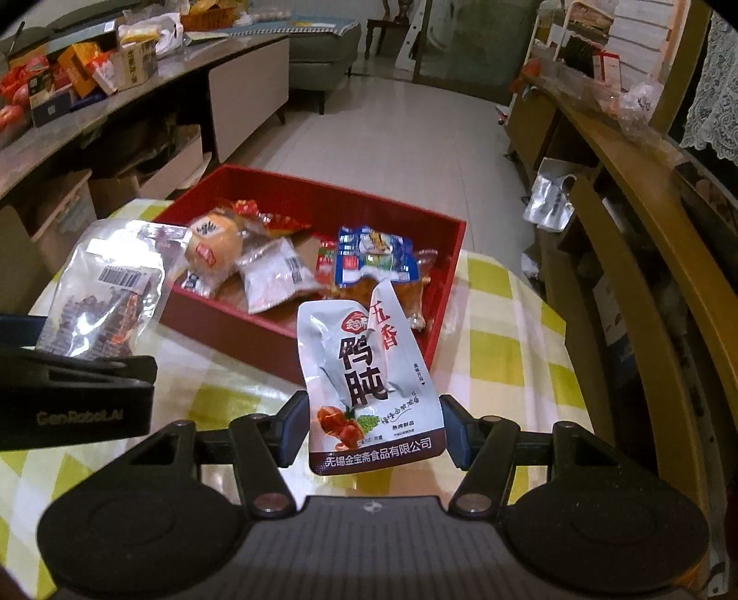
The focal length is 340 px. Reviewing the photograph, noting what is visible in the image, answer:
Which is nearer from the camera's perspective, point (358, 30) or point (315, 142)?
point (315, 142)

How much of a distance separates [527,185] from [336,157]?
702 millimetres

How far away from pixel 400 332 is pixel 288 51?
1400 millimetres

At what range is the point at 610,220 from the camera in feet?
1.425

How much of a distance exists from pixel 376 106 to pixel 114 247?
5.324ft

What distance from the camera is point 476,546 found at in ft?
0.144

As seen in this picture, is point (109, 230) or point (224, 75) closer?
point (109, 230)

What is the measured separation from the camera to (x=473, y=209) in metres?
0.945

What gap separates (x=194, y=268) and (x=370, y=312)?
8.60 inches

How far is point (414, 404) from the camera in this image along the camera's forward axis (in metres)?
0.134

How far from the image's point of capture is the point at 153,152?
580 mm

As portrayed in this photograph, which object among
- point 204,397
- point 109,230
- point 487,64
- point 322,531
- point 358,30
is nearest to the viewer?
point 322,531

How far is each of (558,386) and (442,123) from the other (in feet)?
4.893

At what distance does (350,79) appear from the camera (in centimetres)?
179.2

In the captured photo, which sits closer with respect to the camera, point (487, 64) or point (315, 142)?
point (315, 142)

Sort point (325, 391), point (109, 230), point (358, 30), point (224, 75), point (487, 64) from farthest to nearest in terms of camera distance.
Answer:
point (487, 64)
point (358, 30)
point (224, 75)
point (109, 230)
point (325, 391)

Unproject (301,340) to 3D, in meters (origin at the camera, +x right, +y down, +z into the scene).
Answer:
(-0.032, 0.009, 0.154)

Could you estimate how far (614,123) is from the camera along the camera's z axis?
1.969ft

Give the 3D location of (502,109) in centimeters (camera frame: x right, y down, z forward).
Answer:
(82.0, -132.2, 174.0)

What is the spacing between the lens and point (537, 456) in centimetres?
8.1

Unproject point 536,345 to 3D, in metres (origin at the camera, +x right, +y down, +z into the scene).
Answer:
(0.176, 0.026, 0.337)

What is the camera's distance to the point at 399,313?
143mm

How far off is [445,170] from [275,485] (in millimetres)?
1190
